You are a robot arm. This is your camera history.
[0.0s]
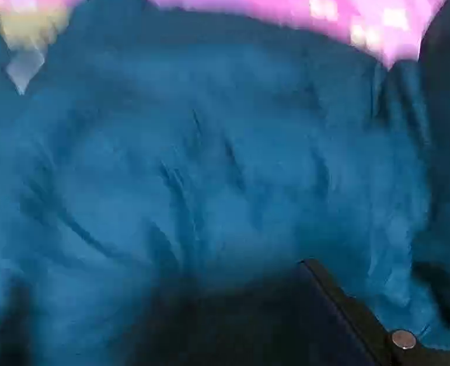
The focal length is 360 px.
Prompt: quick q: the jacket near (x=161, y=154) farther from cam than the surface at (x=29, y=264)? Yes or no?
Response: Yes

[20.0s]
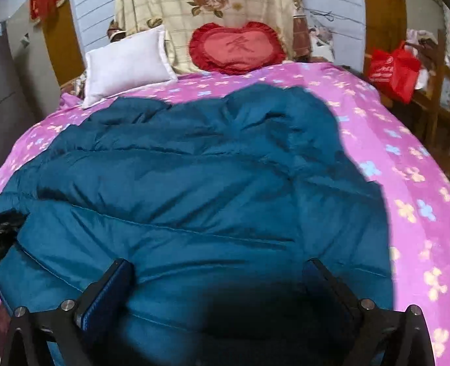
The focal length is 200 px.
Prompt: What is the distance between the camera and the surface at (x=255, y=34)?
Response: 31.5 in

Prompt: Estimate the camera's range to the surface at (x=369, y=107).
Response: 16.9 in

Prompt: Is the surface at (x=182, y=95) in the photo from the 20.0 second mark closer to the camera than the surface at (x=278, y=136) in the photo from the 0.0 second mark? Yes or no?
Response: No

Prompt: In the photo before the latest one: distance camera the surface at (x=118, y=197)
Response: 6.8 in

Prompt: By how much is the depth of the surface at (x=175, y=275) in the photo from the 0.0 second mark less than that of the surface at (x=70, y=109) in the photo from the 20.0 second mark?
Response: 22.9 in

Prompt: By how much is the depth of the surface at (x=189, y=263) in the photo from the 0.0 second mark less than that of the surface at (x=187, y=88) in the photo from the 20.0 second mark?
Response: 17.3 in

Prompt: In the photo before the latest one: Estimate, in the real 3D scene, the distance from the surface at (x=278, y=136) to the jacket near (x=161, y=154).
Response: 2.6 in

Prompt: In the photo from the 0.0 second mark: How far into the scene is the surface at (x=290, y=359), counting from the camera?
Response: 5.2 in

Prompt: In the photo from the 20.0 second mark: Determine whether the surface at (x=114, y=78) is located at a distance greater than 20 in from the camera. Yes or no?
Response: Yes

